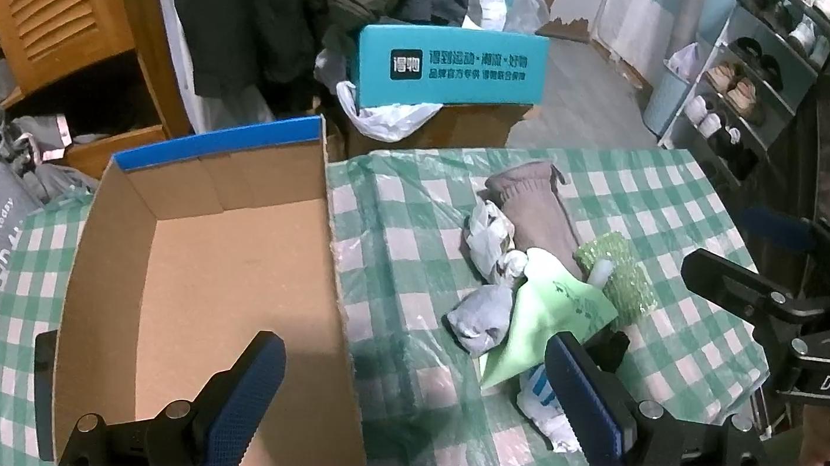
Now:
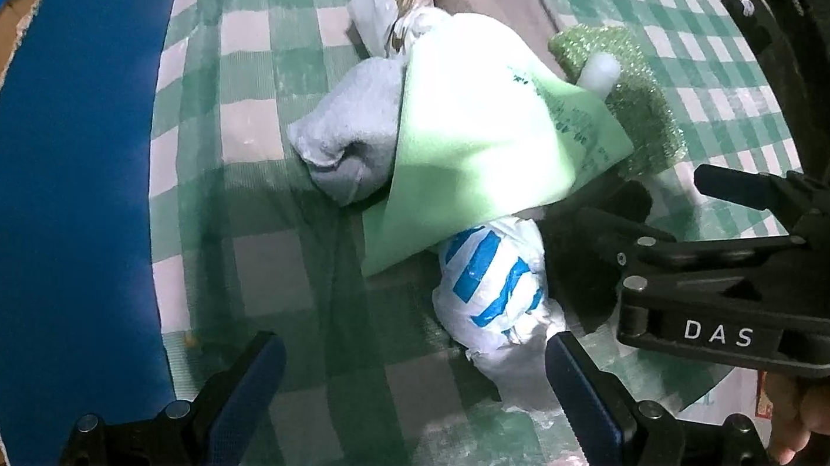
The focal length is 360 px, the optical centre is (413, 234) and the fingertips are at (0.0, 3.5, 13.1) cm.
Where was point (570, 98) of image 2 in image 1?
[583, 293]
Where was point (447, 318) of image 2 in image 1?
[524, 406]
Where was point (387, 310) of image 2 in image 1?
[493, 405]
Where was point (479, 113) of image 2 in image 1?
[544, 314]
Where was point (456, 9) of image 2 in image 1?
[526, 245]
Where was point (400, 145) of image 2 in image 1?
[512, 329]
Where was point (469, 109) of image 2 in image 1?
[541, 313]
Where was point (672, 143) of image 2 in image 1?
[646, 303]
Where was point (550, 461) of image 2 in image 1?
out of view
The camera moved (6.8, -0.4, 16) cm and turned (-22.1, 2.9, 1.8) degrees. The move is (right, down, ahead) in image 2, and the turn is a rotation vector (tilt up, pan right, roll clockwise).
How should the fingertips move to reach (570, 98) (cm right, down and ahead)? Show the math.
In image 1: (583, 293)
Lens distortion: too large to triangulate
Depth by eye ≈ 15.8 cm
Right of the camera ≈ 7.8 cm
Down from the camera ≈ -6.8 cm
Offset = (right, down, depth) - fingertips = (7.8, -6.8, 15.8) - (0.0, 3.5, 13.1) = (7.8, -10.3, 2.7) cm
Between the fingers? no
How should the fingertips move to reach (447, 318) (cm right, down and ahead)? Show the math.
In image 1: (524, 406)
Lens distortion: too large to triangulate
Depth by eye ≈ 13.7 cm
Right of the camera = (x - centre x) · depth / focal length = (447 - 413) · 13.7 / 360 = 1.3 cm
Down from the camera = (y - centre y) · depth / focal length = (318 - 234) · 13.7 / 360 = 3.2 cm
Offset = (right, down, depth) - fingertips = (1.3, 3.2, 13.7) - (0.0, 3.5, 13.1) = (1.3, -0.3, 0.6) cm
Between the fingers? maybe
